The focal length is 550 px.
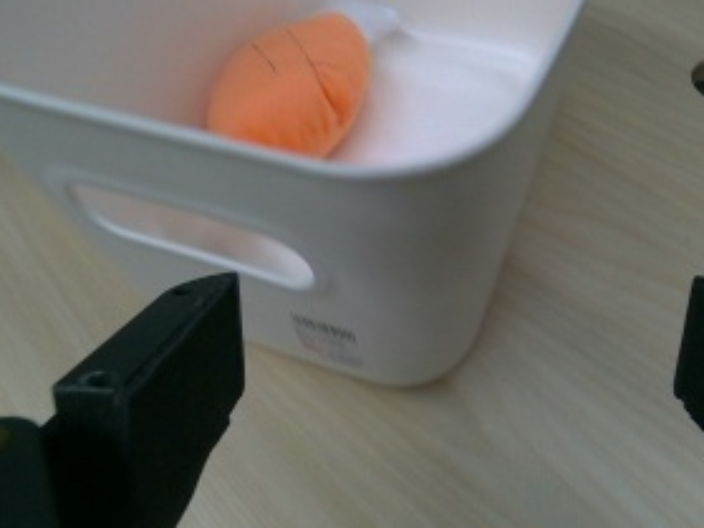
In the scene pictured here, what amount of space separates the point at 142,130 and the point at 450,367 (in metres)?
0.151

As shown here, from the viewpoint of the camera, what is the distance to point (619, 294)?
25.0cm

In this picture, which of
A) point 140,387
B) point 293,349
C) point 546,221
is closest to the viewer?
point 140,387

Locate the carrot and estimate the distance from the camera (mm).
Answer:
(293, 82), 275 mm

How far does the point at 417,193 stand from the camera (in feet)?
0.390

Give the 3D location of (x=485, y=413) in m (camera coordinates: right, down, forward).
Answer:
(0.057, 0.064, 0.230)

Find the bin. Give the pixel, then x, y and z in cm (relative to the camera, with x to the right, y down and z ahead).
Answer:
(402,286), at (1.5, 0.6, 15.7)

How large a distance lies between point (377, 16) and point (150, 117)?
0.524 feet

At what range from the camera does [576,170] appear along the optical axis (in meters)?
0.294

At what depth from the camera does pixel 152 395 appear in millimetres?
69

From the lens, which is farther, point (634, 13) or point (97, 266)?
point (634, 13)

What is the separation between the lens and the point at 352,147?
1.042 feet

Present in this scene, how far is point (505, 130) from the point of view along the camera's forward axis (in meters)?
0.115

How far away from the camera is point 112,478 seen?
66 millimetres

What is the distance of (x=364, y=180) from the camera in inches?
4.56

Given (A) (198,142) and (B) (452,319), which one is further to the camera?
(B) (452,319)

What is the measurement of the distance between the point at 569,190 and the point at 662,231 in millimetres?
52

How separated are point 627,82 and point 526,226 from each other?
0.133 metres

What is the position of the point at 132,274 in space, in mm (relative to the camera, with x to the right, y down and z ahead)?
(-87, 4, 228)
